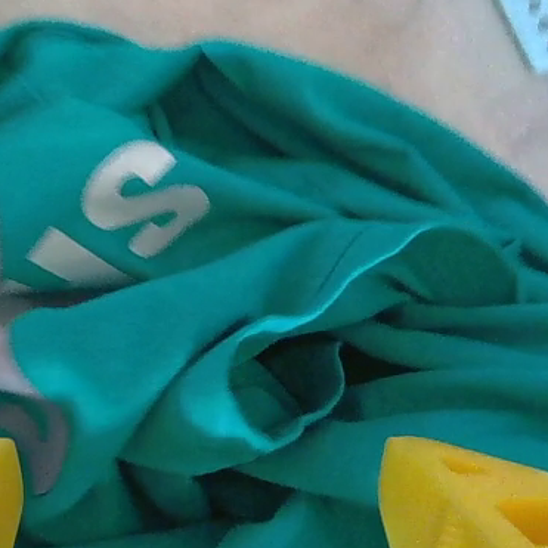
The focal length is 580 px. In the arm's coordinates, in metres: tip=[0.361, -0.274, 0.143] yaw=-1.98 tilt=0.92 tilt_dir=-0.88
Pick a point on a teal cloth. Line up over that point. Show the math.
Teal cloth: pixel (198, 271)
Where the gripper would land: (107, 465)
Error right in the picture ≈ 0.016 m
Error up in the picture ≈ 0.043 m
Picture right, in the arm's axes = (cos(yaw), sin(yaw)) = (cos(-1.98), sin(-1.98)) = (-0.398, -0.917)
Picture up, in the arm's axes = (-sin(yaw), cos(yaw)) = (0.917, -0.398)
Move = error right × picture right + error up × picture up = 0.016 × (-0.398, -0.917) + 0.043 × (0.917, -0.398) = (0.033, -0.032) m
Target = tip + move = (0.361, -0.274) + (0.033, -0.032) = (0.394, -0.306) m
Length of the move = √(0.033² + (-0.032)²) = 0.046 m
Lined up before the move (within 0.02 m)? 0.046 ≥ 0.02, so no
